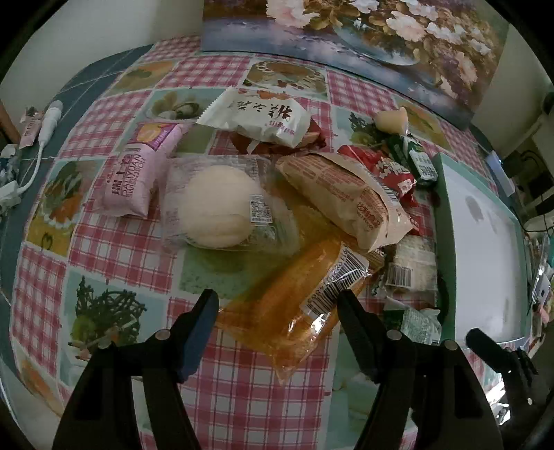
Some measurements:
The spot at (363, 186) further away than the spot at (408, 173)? no
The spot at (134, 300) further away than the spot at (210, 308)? yes
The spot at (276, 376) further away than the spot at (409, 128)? no
